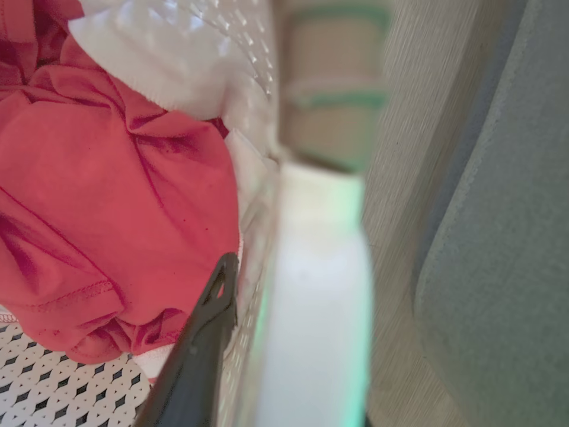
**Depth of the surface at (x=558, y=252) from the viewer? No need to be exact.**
about 15 centimeters

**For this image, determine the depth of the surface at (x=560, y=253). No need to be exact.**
about 15 centimeters

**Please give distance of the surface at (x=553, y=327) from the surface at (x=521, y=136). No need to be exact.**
about 11 centimeters

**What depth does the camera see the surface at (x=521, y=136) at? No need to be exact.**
about 19 centimeters

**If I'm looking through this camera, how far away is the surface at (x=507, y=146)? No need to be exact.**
about 20 centimeters

